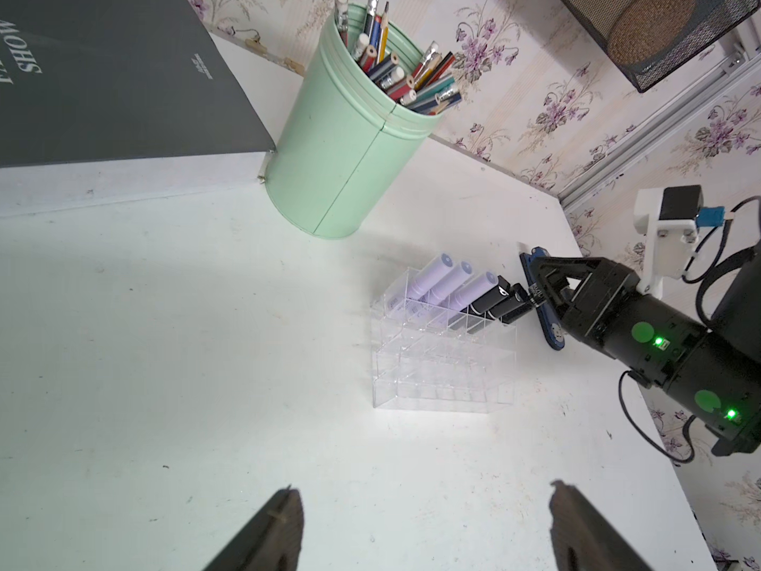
- lateral move to align with the dark grey book seen at (81, 86): 23.4 cm left.
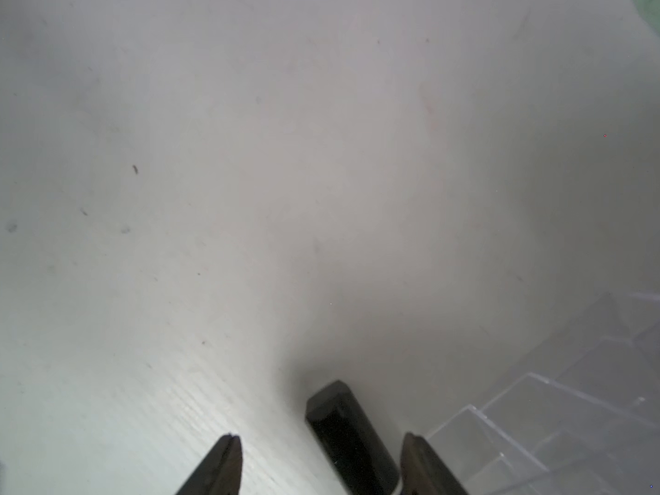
- lateral move to align with the organizer seen at (541, 432): 9.0 cm right.
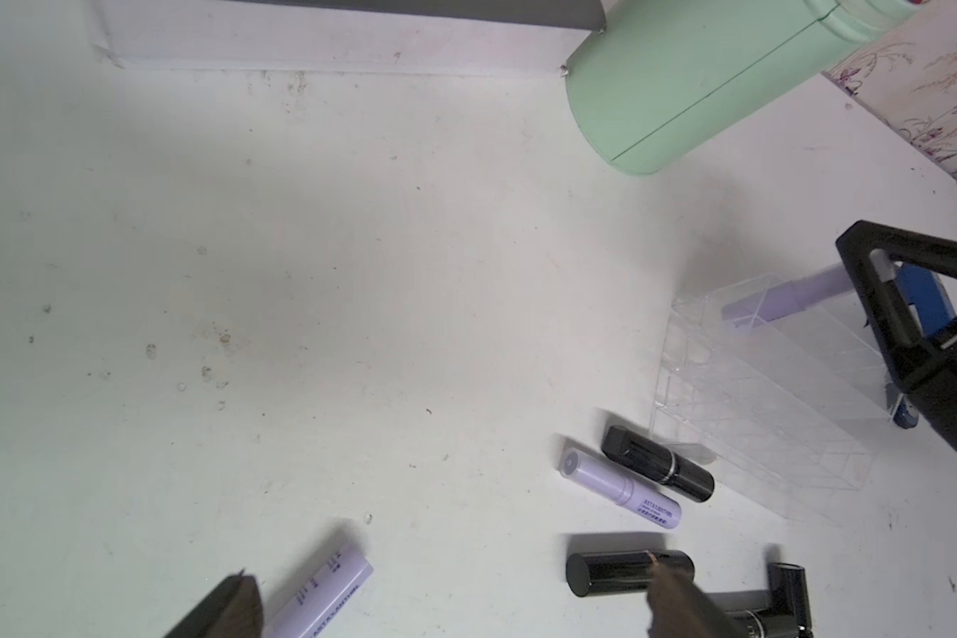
- lateral move to align with the lilac tube seen at (315, 606): 5.7 cm left.
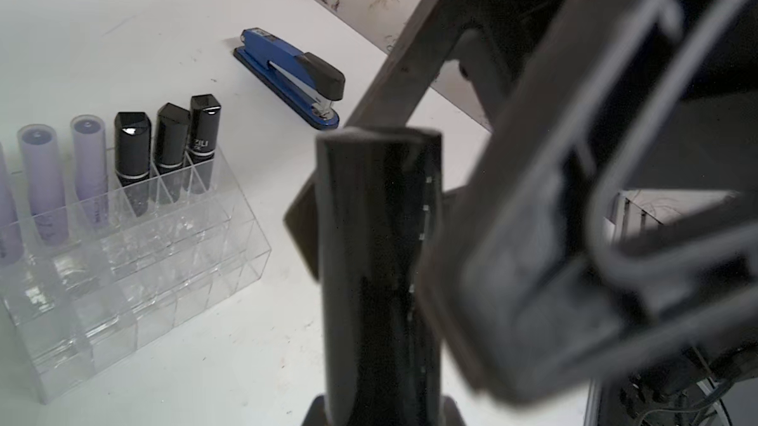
- lateral move to align with the blue stapler: 10.8 cm left.
